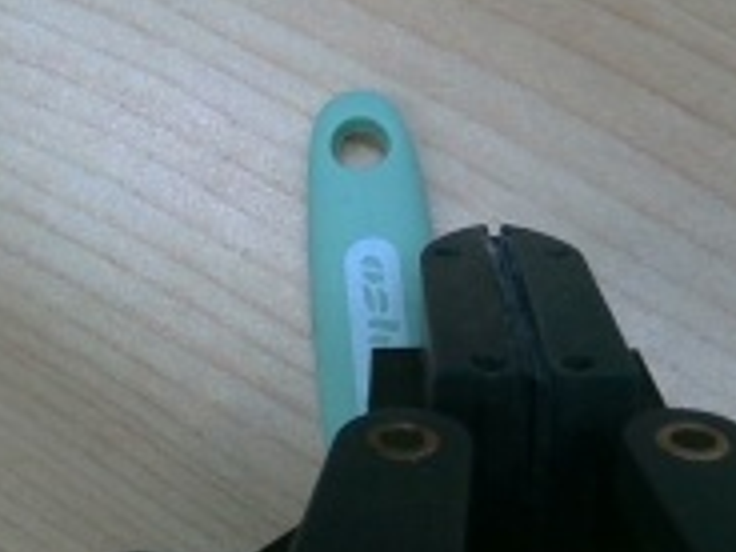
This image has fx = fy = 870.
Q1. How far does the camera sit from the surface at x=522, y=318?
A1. About 3.4 inches from the camera.

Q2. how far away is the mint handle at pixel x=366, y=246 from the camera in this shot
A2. 4.4 inches, roughly.

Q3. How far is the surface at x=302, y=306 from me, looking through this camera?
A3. Somewhere near 4.8 inches.

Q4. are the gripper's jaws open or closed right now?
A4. closed, or very nearly

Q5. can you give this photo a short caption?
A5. mint handle beside a black gripper

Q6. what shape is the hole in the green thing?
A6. the hole is round.

